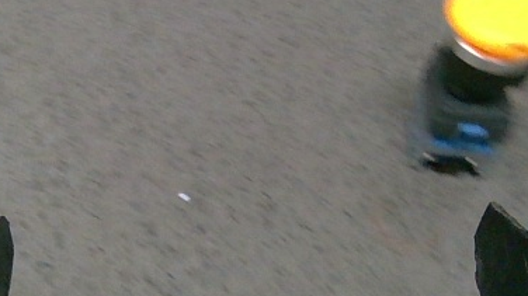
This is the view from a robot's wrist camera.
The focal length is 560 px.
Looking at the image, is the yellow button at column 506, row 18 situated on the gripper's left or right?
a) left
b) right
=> b
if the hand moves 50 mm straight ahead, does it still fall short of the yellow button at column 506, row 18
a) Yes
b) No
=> a
